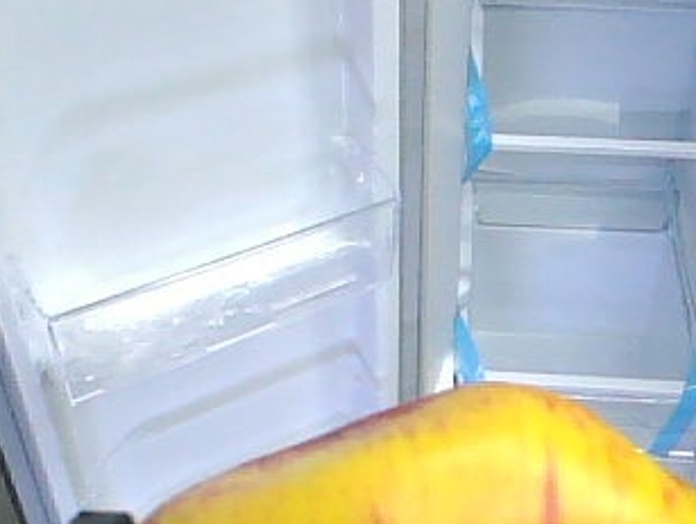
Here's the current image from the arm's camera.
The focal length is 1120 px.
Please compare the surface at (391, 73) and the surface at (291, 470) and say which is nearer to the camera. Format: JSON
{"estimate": "surface at (291, 470)"}
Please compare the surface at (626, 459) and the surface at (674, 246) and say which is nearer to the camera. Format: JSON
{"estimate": "surface at (626, 459)"}
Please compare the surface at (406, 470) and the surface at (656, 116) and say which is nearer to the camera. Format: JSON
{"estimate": "surface at (406, 470)"}
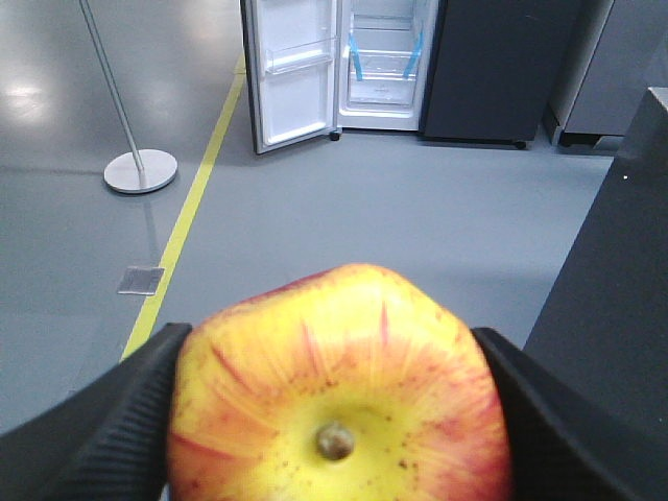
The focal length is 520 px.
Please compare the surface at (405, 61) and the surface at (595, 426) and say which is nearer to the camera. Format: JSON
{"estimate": "surface at (595, 426)"}
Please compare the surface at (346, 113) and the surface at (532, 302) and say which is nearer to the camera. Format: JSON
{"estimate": "surface at (532, 302)"}
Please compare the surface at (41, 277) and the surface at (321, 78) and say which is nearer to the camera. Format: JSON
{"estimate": "surface at (41, 277)"}
